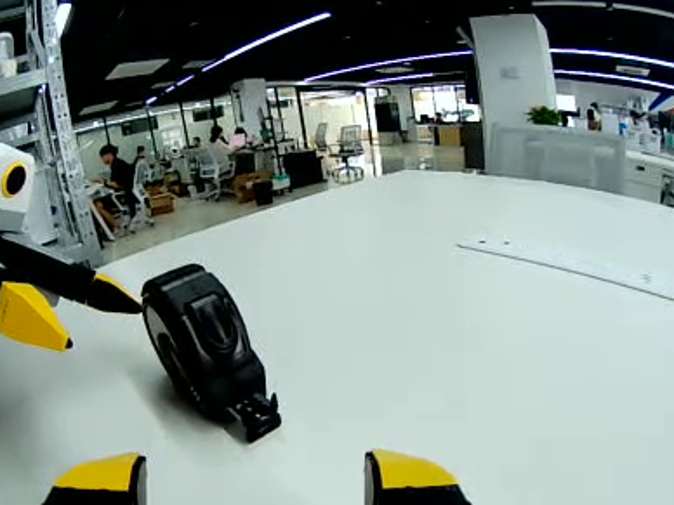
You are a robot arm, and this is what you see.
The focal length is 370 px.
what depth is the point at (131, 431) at approx. 18.4 cm
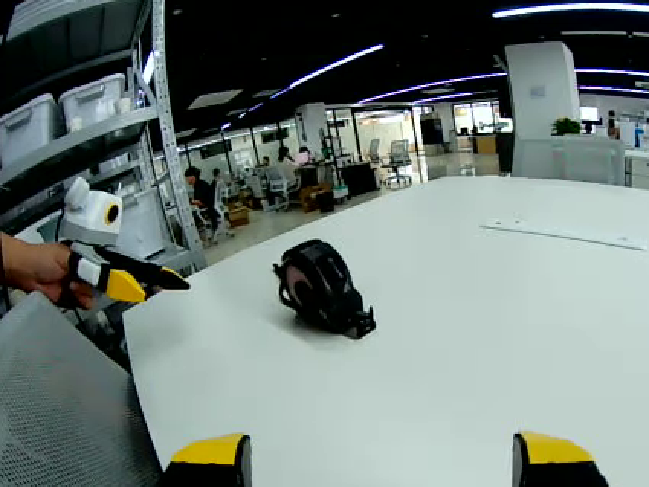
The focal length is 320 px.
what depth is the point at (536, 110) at approx. 392.2 cm
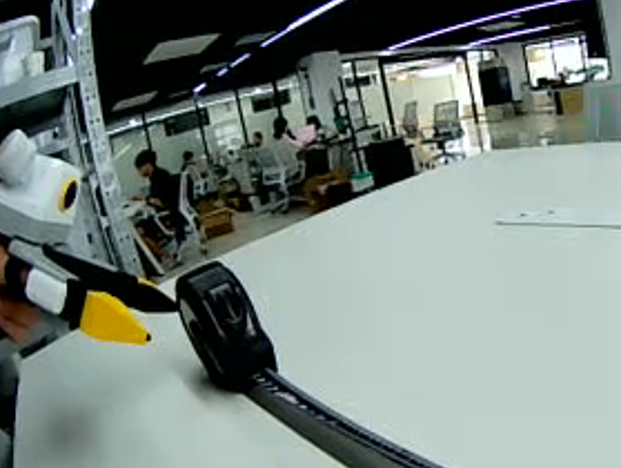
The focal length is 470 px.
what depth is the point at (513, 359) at approx. 25.4 cm
